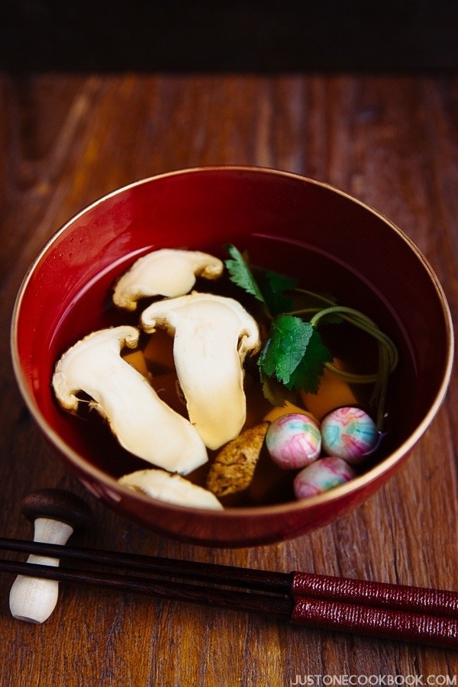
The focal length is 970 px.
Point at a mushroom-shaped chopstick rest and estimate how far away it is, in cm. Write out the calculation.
Position in the image: (49, 530)
Edge pixels: (26, 620), (62, 491)
Apparent size = sqrt((62 - 26)**2 + (620 - 491)**2) = 134 px
True size ~ 3.7 cm
Depth = focal length * true size / apparent size = 970 * 3.7 / 134 = 26.8 cm
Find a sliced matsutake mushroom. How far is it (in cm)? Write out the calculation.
Position in the image: (208, 359)
Edge pixels: (193, 291), (227, 441)
Apparent size = sqrt((227 - 193)**2 + (441 - 291)**2) = 154 px
True size ~ 4.4 cm
Depth = focal length * true size / apparent size = 970 * 4.4 / 154 = 27.7 cm
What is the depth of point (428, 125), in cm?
38.5
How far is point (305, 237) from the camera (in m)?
0.30
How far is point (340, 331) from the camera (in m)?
0.29
